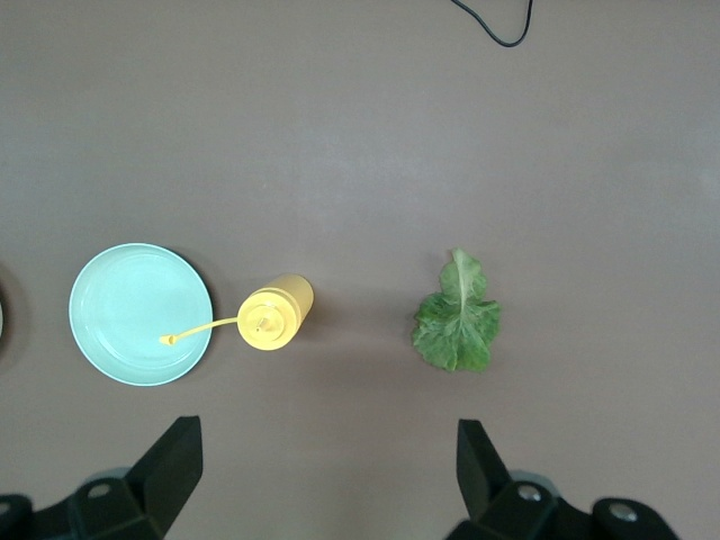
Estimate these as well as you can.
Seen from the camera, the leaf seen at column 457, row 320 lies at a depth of 0.59 metres.
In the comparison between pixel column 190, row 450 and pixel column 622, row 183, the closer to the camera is pixel column 190, row 450.
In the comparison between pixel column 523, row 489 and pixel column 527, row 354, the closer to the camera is pixel column 523, row 489.
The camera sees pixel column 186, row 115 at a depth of 0.59 metres.
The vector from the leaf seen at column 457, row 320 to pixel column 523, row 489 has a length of 0.49 metres.
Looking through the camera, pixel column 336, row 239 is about 0.60 metres away.
